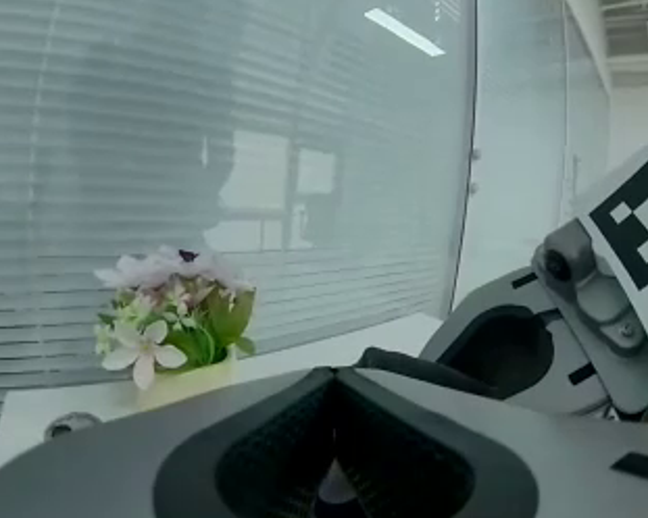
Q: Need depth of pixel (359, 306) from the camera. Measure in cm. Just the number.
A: 64.4
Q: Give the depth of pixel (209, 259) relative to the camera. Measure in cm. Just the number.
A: 34.8
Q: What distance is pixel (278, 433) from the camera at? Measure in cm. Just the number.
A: 7.7
